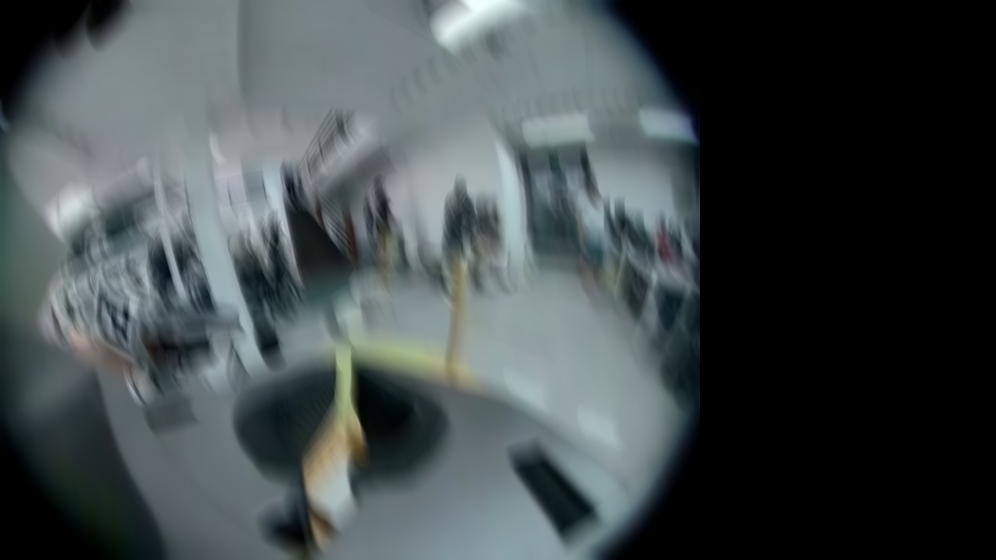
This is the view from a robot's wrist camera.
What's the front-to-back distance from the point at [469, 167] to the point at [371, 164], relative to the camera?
About 1.71 metres

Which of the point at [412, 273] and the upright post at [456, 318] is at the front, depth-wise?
The upright post at [456, 318]

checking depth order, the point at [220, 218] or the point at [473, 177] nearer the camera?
The point at [220, 218]

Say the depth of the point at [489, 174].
About 1.91 metres

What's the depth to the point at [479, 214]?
About 2.24 metres

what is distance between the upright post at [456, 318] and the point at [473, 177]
About 3.17 metres

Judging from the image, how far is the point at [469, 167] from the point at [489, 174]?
About 0.37 metres

